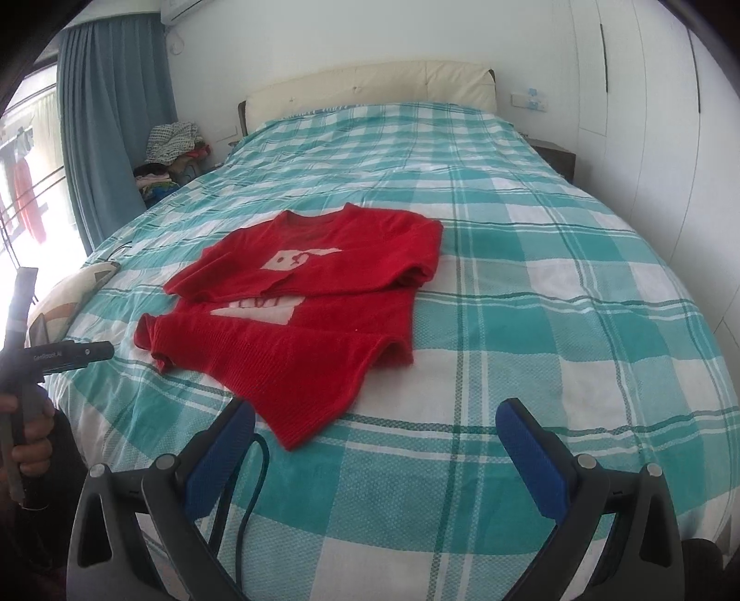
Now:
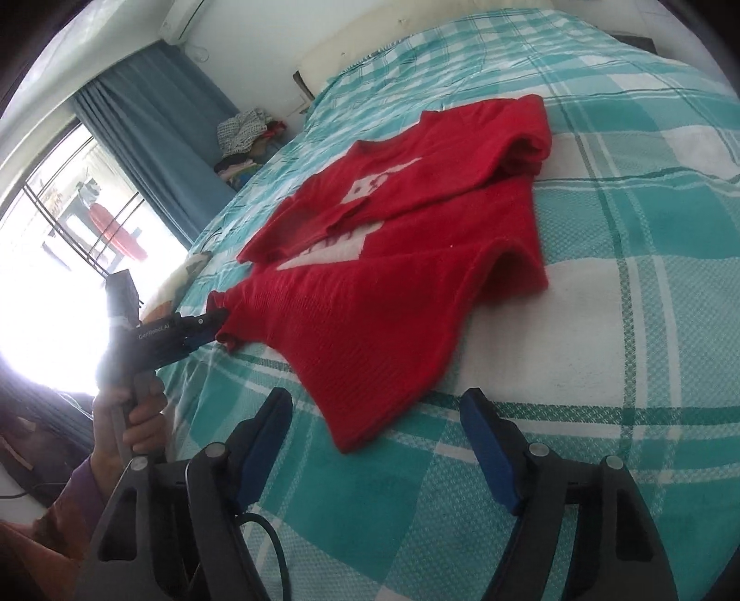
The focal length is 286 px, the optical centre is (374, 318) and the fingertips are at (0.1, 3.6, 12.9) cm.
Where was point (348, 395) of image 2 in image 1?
[286, 415]
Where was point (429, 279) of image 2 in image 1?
[343, 351]
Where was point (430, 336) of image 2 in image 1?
[342, 382]
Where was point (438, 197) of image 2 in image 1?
[350, 291]
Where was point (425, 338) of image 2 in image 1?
[338, 383]
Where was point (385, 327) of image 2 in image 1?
[312, 375]
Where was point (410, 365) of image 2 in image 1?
[328, 398]
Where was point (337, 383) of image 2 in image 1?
[279, 408]
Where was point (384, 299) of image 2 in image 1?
[313, 358]
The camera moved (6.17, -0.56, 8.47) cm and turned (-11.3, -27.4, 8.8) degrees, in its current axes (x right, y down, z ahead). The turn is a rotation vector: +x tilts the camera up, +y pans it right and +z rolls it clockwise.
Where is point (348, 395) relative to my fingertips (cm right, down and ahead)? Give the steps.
Match in image 1: (286, 415)
Lens distortion: small
Without the rotation = (286, 415) rotated by (11.3, 27.4, -8.8) degrees = (437, 355)
Disparity in x = 437 - 348 = 89 px
Pixels from centre = 437 - 374 = 63 px
Depth = (focal length * move right - pixels from centre * move ahead) / disparity = (286 * 6.17 - 63 * 8.47) / 89 = (1764.62 - 533.61) / 89 = 1231.01 / 89 = 13.8 cm
Right of the camera = (x - centre x) * depth / focal length = (348 - 374) * 13.8 / 286 = -1.3 cm
Down from the camera = (y - centre y) * depth / focal length = (395 - 318) * 13.8 / 286 = 3.7 cm
Offset = (right, down, depth) - fingertips = (-1.3, 3.7, 13.8) - (0.1, 3.6, 12.9) = (-1.4, 0.1, 0.9) cm
Between the fingers? maybe
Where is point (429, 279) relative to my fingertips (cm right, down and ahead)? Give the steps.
Match in image 1: (343, 351)
Lens distortion: small
Without the rotation = (343, 351) rotated by (11.3, 27.4, -8.8) degrees = (486, 287)
Disparity in x = 486 - 429 = 57 px
Pixels from centre = 486 - 374 = 112 px
Depth = (focal length * move right - pixels from centre * move ahead) / disparity = (286 * 6.17 - 112 * 8.47) / 57 = (1764.62 - 948.64) / 57 = 815.98 / 57 = 14.3 cm
Right of the camera = (x - centre x) * depth / focal length = (429 - 374) * 14.3 / 286 = 2.8 cm
Down from the camera = (y - centre y) * depth / focal length = (279 - 318) * 14.3 / 286 = -2.0 cm
Offset = (right, down, depth) - fingertips = (2.8, -2.0, 14.3) - (0.1, 3.6, 12.9) = (2.7, -5.6, 1.4) cm
Between the fingers? no
